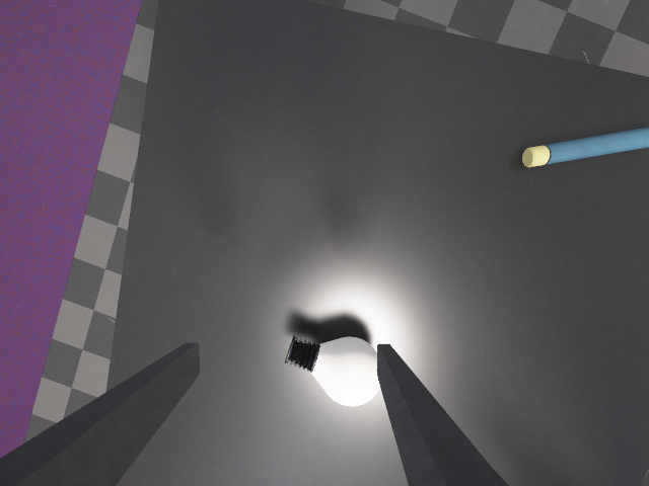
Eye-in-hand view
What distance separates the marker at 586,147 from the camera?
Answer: ~16.0 cm
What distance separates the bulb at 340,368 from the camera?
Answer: ~15.6 cm
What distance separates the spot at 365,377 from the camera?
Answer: ~15.4 cm
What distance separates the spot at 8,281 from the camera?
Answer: ~83.4 cm
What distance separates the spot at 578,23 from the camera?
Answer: ~16.4 cm
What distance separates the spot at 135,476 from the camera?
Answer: ~20.6 cm
